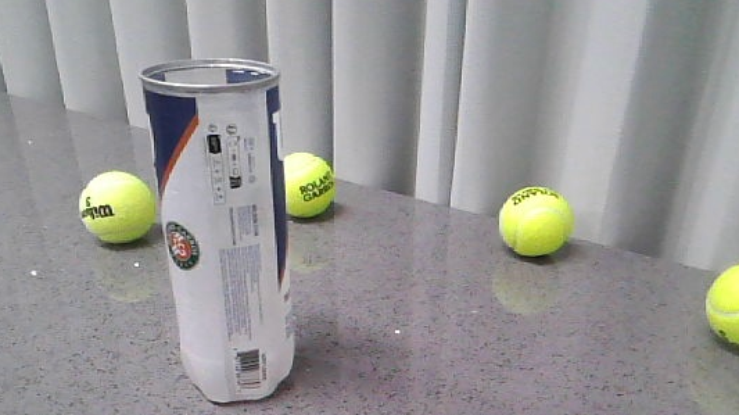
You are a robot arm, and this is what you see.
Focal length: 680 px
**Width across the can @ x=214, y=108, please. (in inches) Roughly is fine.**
3 in.

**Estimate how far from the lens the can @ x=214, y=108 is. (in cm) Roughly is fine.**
35 cm.

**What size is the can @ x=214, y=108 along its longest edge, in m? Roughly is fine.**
0.21 m.

